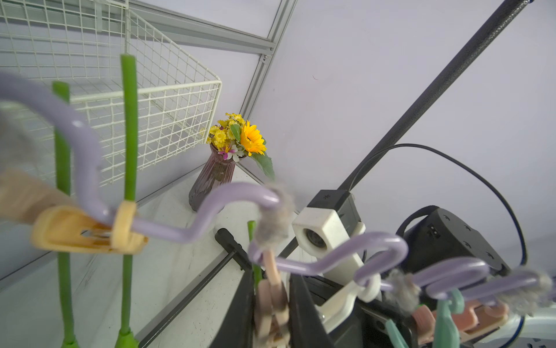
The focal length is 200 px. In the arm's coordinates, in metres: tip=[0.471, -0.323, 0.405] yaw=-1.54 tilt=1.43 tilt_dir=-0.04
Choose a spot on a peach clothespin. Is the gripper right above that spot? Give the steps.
Peach clothespin: at (271, 298)
Where the gripper would land: (273, 282)
Offset right in the image ≈ -0.005 m
Offset up in the image ≈ -0.011 m
Image right, in the arm's axes = (cos(yaw), sin(yaw)) = (cos(-1.54), sin(-1.54)) = (0.031, -1.000)
Image up, in the arm's axes = (-sin(yaw), cos(yaw)) = (1.000, 0.031)
Move = offset right × image right + offset up × image up = -0.005 × (0.031, -1.000) + (-0.011) × (1.000, 0.031) = (-0.011, 0.005) m
Goal = tip + move = (0.471, -0.323) + (-0.011, 0.005) = (0.460, -0.318) m
Length of the move = √((-0.011)² + 0.005²) = 0.012 m
Lined up (within 0.02 m)? 0.012 < 0.02, so yes
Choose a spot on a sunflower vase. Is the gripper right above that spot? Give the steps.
Sunflower vase: at (216, 174)
Where the gripper would land: (273, 282)
Offset right in the image ≈ -0.046 m
Offset up in the image ≈ 0.340 m
Image right, in the arm's axes = (cos(yaw), sin(yaw)) = (cos(-1.54), sin(-1.54)) = (0.031, -1.000)
Image up, in the arm's axes = (-sin(yaw), cos(yaw)) = (1.000, 0.031)
Move = offset right × image right + offset up × image up = -0.046 × (0.031, -1.000) + 0.340 × (1.000, 0.031) = (0.339, 0.057) m
Goal = tip + move = (0.471, -0.323) + (0.339, 0.057) = (0.810, -0.266) m
Length of the move = √(0.339² + 0.057²) = 0.344 m
Lined up (within 0.02 m)? 0.344 ≥ 0.02, so no
